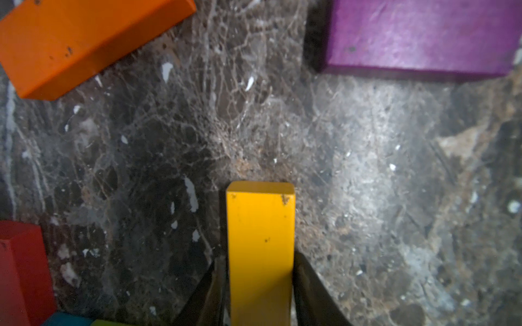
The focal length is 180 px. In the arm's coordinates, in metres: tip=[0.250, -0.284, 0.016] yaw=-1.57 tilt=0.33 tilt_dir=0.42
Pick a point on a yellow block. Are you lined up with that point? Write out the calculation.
Yellow block: pixel (259, 240)
Where the gripper would land: (256, 261)
Error right in the image ≈ 0.003 m
Error up in the image ≈ 0.020 m
Image right, in the arm's axes = (cos(yaw), sin(yaw)) = (cos(-1.57), sin(-1.57)) = (0.001, -1.000)
Image up, in the arm's axes = (-sin(yaw), cos(yaw)) = (1.000, 0.001)
Move = error right × image right + error up × image up = 0.003 × (0.001, -1.000) + 0.020 × (1.000, 0.001) = (0.020, -0.003) m
New position = tip + move = (0.250, -0.284) + (0.020, -0.003) = (0.270, -0.287) m
Length of the move = √(0.020² + (-0.003)²) = 0.02022 m
Lined up (within 0.02 m)? 0.02022 ≥ 0.02, so no
